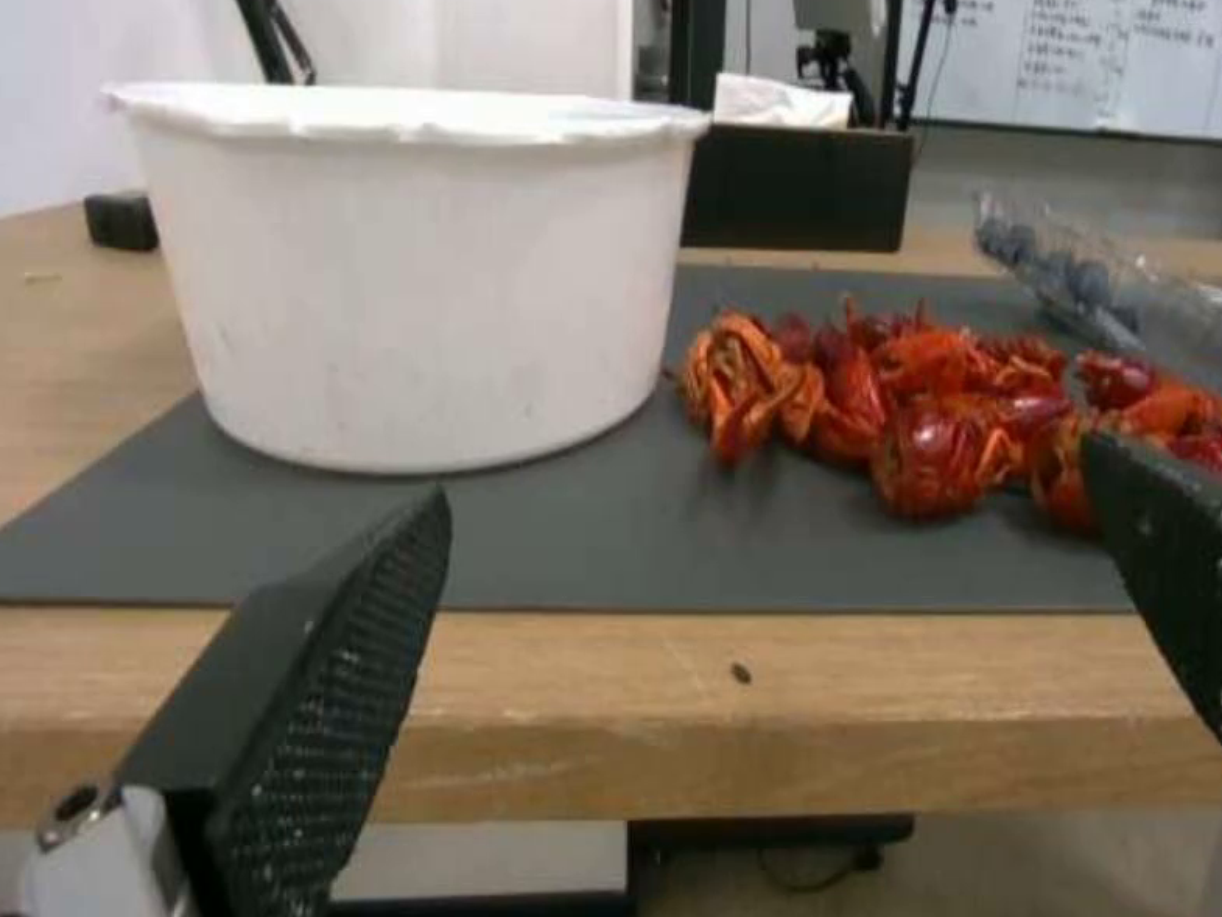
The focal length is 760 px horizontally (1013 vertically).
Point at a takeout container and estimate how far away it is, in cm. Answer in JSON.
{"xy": [419, 274], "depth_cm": 23.6}
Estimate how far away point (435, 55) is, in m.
0.738
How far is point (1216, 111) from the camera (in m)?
2.548
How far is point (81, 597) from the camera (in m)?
0.204
